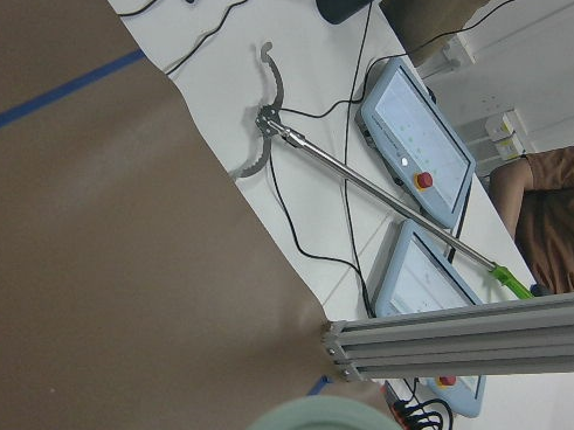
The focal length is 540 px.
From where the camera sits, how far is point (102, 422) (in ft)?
1.466

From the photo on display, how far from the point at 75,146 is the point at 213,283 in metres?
0.187

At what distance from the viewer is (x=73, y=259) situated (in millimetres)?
448

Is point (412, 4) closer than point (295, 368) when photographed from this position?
No

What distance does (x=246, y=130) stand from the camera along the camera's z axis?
0.757 metres

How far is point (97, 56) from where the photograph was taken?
0.491 m

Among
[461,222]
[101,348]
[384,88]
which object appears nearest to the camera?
[101,348]

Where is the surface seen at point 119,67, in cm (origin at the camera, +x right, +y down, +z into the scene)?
(-15.7, -13.9, 50.6)

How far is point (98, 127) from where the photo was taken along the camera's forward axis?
48.1 cm

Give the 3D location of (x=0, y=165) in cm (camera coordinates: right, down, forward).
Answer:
(-22.2, -3.9, 41.8)

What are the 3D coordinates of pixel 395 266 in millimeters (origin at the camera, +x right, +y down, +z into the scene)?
(184, 88, 923)

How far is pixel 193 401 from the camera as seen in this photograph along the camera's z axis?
51.1 cm

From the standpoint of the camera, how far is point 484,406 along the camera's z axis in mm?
1094

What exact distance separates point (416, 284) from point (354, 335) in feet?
1.367

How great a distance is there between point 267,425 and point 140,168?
1.053 feet

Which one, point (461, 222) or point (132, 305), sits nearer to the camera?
point (132, 305)

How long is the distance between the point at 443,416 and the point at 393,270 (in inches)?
10.95

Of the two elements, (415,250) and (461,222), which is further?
(461,222)

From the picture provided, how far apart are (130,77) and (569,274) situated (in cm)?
133.6

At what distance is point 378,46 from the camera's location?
3.454ft

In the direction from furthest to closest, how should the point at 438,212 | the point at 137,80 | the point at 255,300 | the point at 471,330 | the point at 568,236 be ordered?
the point at 568,236
the point at 438,212
the point at 255,300
the point at 137,80
the point at 471,330

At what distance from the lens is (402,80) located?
1045mm

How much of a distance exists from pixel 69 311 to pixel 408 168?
2.314 feet
